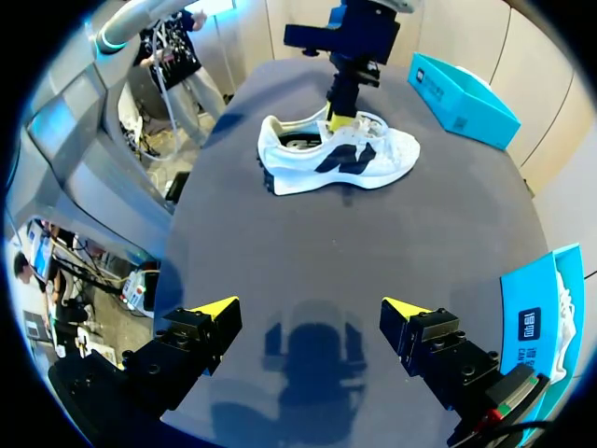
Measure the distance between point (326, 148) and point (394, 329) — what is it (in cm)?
23.4

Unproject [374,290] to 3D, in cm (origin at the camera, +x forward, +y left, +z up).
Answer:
(25.6, -8.9, -8.5)

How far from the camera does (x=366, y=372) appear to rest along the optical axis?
207mm

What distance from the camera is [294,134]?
292 millimetres

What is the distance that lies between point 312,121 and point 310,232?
17.7cm

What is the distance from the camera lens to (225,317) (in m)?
0.091

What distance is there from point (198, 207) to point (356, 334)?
0.345 metres

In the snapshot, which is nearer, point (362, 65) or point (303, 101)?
point (362, 65)

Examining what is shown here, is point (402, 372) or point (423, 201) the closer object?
point (402, 372)

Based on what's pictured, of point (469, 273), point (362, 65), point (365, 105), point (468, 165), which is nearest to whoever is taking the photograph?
point (362, 65)

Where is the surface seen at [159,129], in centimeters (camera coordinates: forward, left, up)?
(183.5, 210.5, 139.0)

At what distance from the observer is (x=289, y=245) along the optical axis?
0.290 meters

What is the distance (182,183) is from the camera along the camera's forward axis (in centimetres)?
88.6

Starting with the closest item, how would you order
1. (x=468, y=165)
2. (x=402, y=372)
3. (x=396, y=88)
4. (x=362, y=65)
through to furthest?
(x=362, y=65)
(x=402, y=372)
(x=468, y=165)
(x=396, y=88)

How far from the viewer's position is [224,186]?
0.345m

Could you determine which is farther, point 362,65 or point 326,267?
point 326,267

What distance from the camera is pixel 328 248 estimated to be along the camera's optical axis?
0.285 metres

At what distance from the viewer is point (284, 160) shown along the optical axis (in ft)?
0.864

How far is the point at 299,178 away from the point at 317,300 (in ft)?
0.603

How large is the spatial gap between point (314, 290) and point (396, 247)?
139 mm

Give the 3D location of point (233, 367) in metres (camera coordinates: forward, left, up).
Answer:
(0.215, 0.111, -0.197)

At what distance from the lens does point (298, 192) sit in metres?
0.328

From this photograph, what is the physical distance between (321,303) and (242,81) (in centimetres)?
236.7
